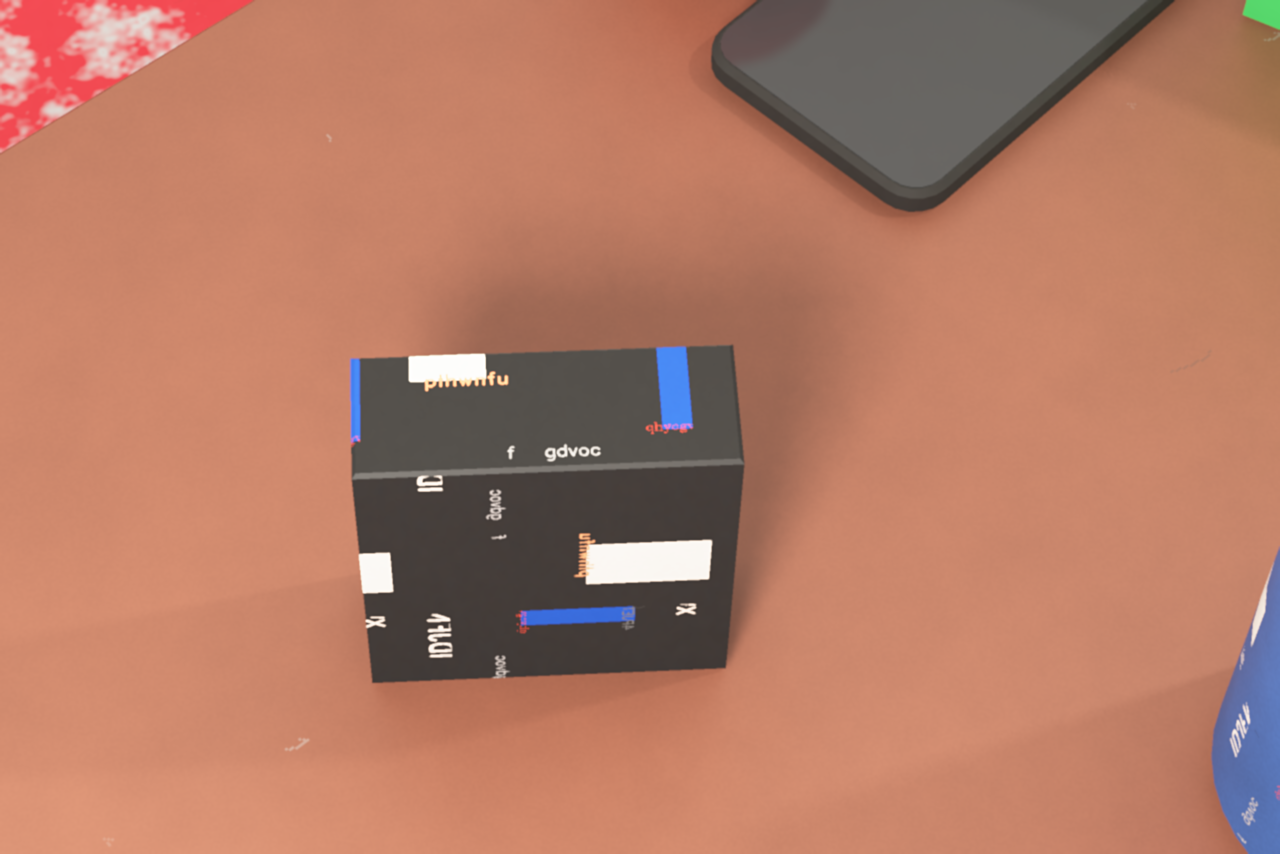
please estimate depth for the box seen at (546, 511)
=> around 59.2 centimeters
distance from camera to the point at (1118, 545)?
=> around 66.7 centimeters
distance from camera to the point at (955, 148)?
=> around 71.8 centimeters
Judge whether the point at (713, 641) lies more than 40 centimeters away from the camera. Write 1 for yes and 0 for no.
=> 1
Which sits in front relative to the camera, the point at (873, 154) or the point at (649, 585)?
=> the point at (649, 585)
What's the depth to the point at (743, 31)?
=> around 73.7 centimeters
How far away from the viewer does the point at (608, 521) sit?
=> around 59.6 centimeters
